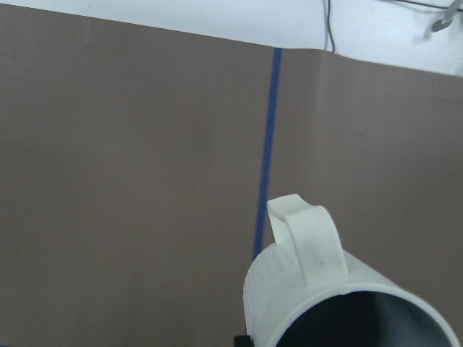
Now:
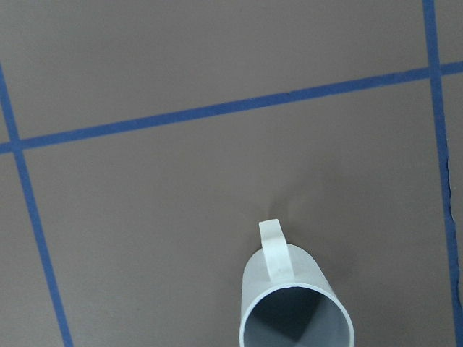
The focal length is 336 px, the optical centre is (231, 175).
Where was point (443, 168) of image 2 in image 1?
out of view
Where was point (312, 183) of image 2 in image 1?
out of view
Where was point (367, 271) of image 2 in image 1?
out of view
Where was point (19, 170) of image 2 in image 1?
out of view
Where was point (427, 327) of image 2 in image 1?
out of view
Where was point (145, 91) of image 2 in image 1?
out of view
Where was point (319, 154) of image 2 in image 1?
out of view
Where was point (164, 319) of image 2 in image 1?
out of view
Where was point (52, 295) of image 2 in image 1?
out of view
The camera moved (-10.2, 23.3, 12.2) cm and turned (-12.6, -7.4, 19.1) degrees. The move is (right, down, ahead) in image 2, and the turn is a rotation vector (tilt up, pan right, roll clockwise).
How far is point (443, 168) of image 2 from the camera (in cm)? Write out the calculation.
Match in image 1: out of view, so can't triangulate
Depth ~ 31.4 cm
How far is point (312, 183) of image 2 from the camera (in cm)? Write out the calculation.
Match in image 1: out of view, so can't triangulate
Depth ~ 32.1 cm
